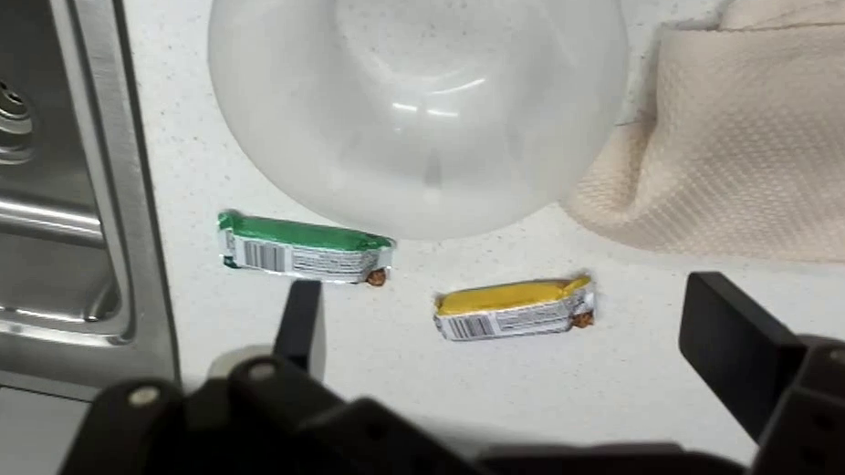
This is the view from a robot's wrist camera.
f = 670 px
Query: how wide would u say the yellow-wrapped bar at <513, 310> is
Result: 4.2 cm
Query: How much does the yellow-wrapped bar at <513, 310> measure along its longest side?
Result: 12.1 cm
Query: How far is the towel at <802, 142> to the green-wrapped bar at <309, 249>?
Result: 32.6 cm
Query: Is the towel farther from the camera than the green-wrapped bar at <309, 249>, or is it the other way around?
Result: The green-wrapped bar
